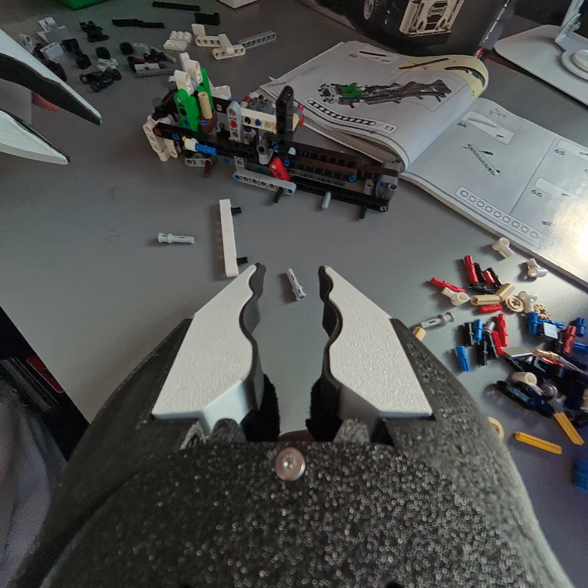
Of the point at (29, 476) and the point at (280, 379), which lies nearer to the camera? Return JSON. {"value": "point at (280, 379)"}
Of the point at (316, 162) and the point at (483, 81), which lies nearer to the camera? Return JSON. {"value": "point at (316, 162)"}
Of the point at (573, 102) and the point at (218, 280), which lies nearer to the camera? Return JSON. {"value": "point at (218, 280)"}
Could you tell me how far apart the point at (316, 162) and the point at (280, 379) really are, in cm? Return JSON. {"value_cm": 17.1}
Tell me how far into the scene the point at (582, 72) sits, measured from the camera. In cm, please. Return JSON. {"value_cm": 31.9}
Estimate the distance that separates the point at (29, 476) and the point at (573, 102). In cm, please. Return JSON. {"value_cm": 68.2}
